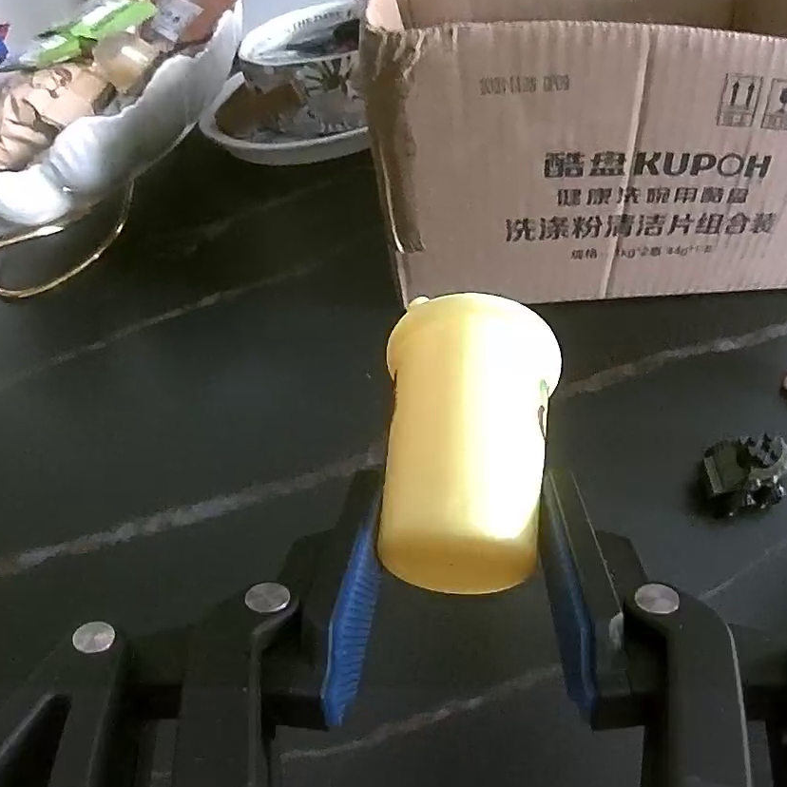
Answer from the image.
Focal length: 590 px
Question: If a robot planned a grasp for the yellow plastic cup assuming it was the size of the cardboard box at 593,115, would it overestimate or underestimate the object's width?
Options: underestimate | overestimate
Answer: overestimate

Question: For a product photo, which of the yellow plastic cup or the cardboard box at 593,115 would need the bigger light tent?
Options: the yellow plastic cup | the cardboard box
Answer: the cardboard box

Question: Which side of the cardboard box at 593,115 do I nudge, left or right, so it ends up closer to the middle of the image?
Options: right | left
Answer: right

